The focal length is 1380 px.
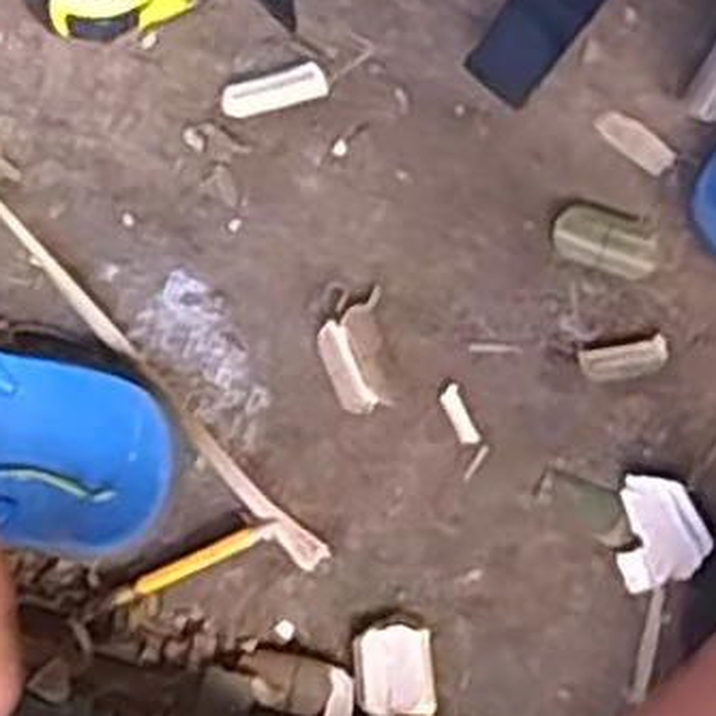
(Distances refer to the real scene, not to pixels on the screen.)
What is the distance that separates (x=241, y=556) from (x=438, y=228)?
0.566 ft

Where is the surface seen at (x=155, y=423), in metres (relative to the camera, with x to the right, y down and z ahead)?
(-0.084, 0.027, 0.571)

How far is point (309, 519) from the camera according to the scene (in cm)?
58.9

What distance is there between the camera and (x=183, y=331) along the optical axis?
0.606 meters

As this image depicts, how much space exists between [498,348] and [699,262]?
101mm

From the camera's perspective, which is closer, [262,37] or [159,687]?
[159,687]

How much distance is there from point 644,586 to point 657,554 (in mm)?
15

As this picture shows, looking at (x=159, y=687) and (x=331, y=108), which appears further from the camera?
(x=331, y=108)

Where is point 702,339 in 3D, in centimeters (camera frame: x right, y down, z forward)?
(15.3, -0.8, 62.5)

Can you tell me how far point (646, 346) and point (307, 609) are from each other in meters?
0.188

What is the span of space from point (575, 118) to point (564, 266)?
76 millimetres

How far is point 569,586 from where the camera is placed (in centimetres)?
58.4

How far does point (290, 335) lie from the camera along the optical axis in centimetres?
61.2

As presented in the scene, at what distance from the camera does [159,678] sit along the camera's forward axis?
572 mm

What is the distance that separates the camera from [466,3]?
65.9 cm

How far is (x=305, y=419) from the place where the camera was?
60.1 centimetres

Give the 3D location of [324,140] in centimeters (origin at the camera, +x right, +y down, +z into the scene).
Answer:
(-1.5, -9.9, 63.8)

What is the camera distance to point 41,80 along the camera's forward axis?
643 millimetres

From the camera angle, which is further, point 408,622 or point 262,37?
point 262,37

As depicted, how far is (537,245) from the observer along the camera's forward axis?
0.632 m

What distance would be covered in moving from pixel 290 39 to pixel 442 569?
0.831 ft
